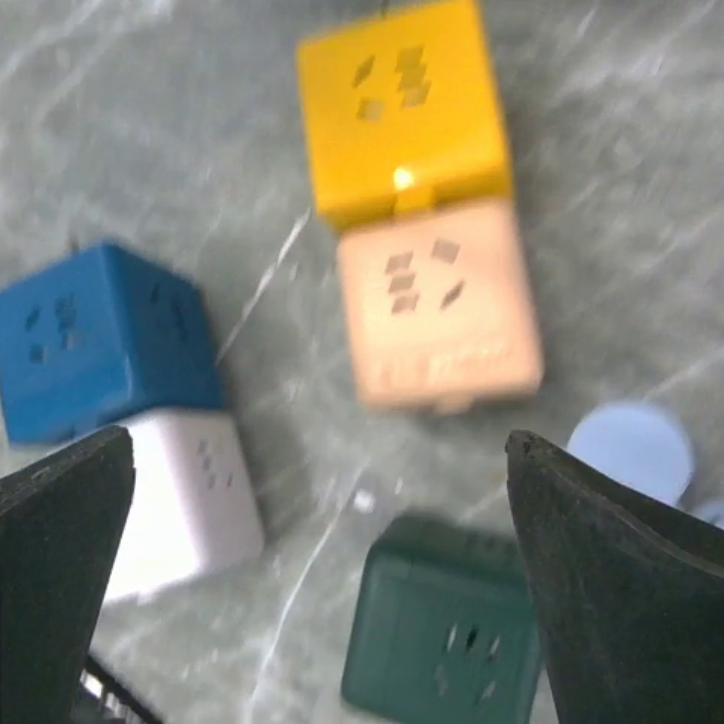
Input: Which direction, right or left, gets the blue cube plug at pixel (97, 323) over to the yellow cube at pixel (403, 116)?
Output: Right.
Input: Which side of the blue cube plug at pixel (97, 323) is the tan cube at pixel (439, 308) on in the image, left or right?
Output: Right.
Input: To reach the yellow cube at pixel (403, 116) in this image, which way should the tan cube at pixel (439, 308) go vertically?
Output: Up.
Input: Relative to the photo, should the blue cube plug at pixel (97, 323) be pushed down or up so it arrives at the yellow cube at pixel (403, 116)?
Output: Up.
